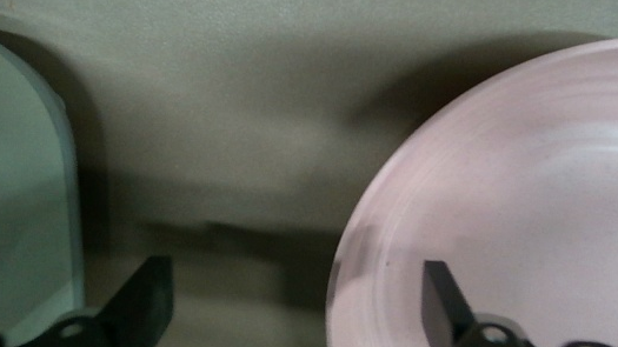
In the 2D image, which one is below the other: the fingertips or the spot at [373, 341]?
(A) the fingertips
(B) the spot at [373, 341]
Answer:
B
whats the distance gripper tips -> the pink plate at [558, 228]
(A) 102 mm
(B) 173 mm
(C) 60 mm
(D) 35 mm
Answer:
A
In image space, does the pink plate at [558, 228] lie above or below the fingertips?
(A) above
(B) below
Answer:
A
